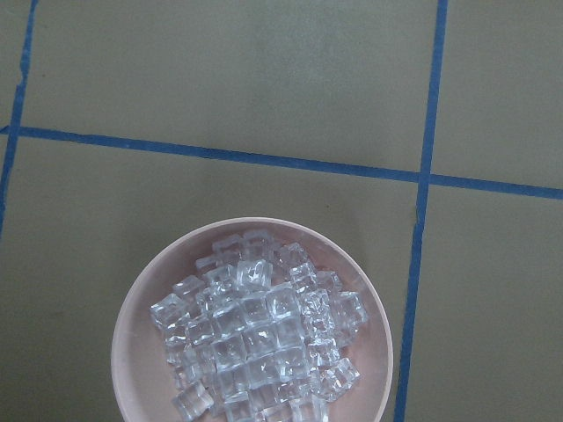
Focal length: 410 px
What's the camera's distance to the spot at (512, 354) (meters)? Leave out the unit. 0.387
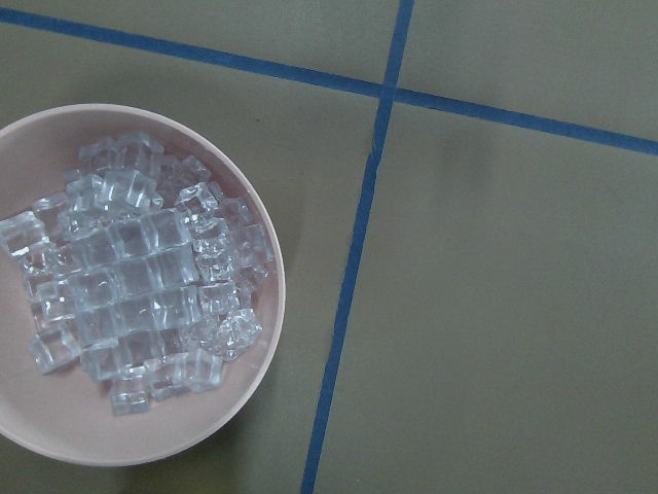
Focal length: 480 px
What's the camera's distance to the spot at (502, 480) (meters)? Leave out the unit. 0.377
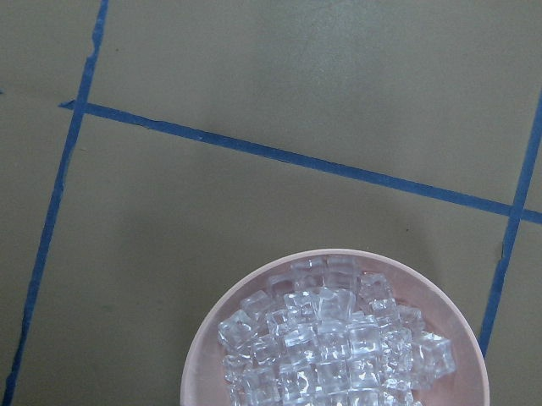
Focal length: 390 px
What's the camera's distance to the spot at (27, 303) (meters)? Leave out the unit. 0.359
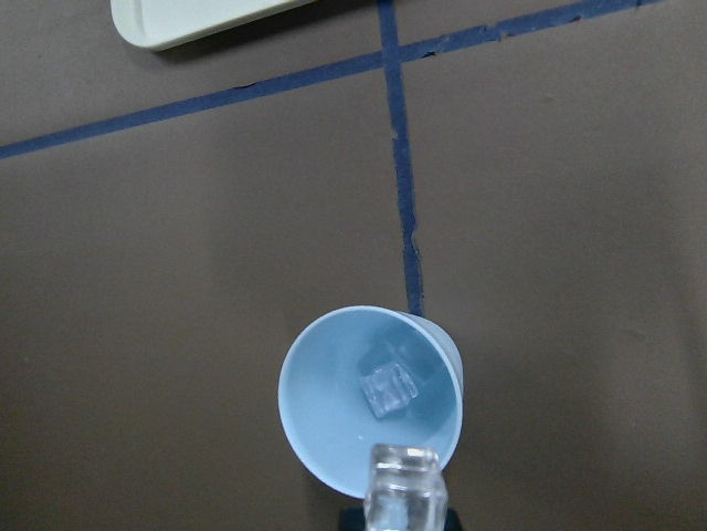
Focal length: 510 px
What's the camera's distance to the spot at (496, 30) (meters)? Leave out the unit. 0.271
